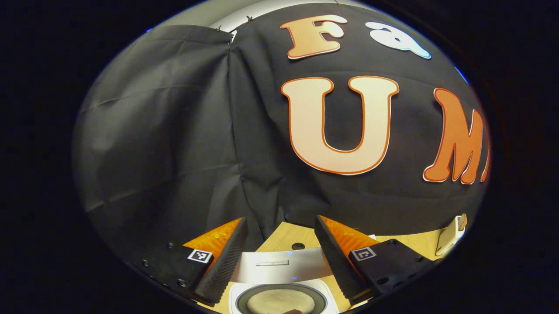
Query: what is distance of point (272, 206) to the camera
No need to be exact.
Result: 26 inches.
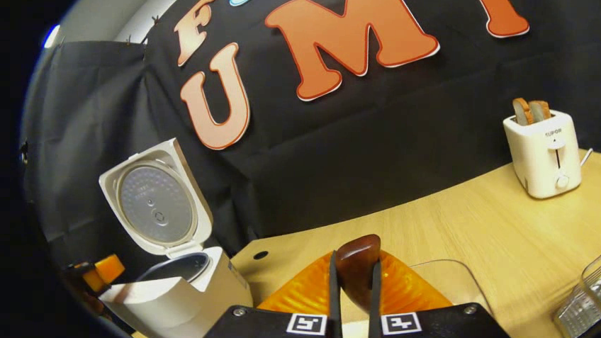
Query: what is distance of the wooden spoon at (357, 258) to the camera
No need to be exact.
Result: 4 inches.
